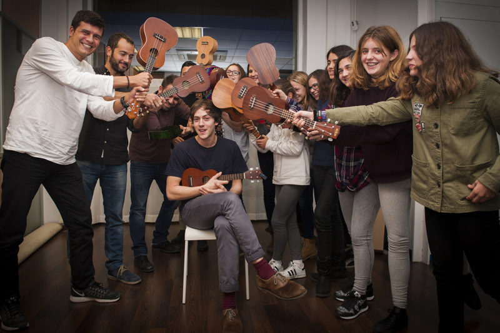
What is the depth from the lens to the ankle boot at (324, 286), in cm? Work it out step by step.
Edges: (323, 275), (323, 297)
True size across the line of sight ≈ 15.1 cm
Size in the image = 297 - 275 = 22 px
Focal length ≈ 360 px
Depth = focal length · true size / size in the image = 360 · 15.1 / 22 = 247.1 cm
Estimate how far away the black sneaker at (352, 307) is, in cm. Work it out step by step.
Edges: (364, 294), (342, 319)
True size across the line of sight ≈ 19.5 cm
Size in the image = √((364 - 342)² + (319 - 294)²) = 33 px
Depth = focal length · true size / size in the image = 360 · 19.5 / 33 = 212.7 cm
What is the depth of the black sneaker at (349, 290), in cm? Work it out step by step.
Edges: (334, 296), (373, 291)
True size across the line of sight ≈ 25.7 cm
Size in the image = √((373 - 334)² + (296 - 291)²) = 39 px
Depth = focal length · true size / size in the image = 360 · 25.7 / 39 = 237.2 cm
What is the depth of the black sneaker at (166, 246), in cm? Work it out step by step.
Edges: (151, 244), (180, 252)
True size across the line of sight ≈ 27.0 cm
Size in the image = √((180 - 151)² + (252 - 244)²) = 30 px
Depth = focal length · true size / size in the image = 360 · 27.0 / 30 = 324.0 cm
